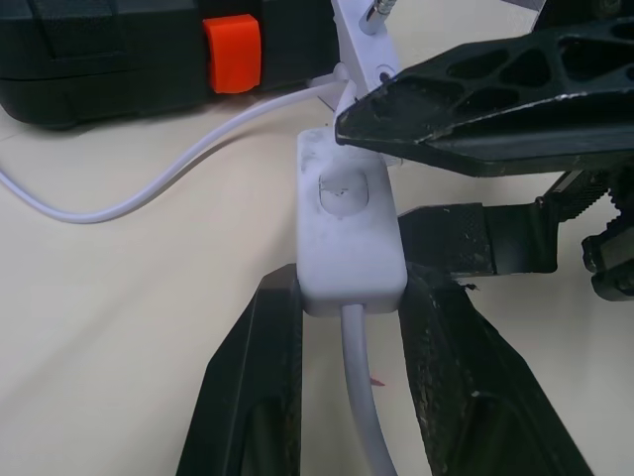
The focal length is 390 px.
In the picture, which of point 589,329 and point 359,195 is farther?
point 589,329

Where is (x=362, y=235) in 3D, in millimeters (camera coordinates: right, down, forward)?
(10, -1, 86)

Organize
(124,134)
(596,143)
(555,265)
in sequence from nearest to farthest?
(596,143), (555,265), (124,134)

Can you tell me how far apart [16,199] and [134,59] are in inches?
3.59

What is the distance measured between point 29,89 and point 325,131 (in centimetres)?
17.4

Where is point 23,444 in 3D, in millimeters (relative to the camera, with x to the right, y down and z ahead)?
(-93, 65, 122)

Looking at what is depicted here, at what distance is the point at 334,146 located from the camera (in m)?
0.102

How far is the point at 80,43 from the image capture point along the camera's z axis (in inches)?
7.34

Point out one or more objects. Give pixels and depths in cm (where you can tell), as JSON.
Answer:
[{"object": "cord", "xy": [362, 396]}, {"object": "switch", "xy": [348, 223], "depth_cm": 8.9}]

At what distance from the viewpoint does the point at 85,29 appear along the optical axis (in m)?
0.184

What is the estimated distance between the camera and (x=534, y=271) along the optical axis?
0.136 m

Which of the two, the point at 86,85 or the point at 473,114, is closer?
the point at 473,114

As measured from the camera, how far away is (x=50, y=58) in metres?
0.185

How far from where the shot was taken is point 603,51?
0.069m

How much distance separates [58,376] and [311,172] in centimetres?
11.8

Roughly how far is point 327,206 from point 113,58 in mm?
173

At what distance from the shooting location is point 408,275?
0.085 m

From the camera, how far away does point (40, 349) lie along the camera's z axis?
142 millimetres
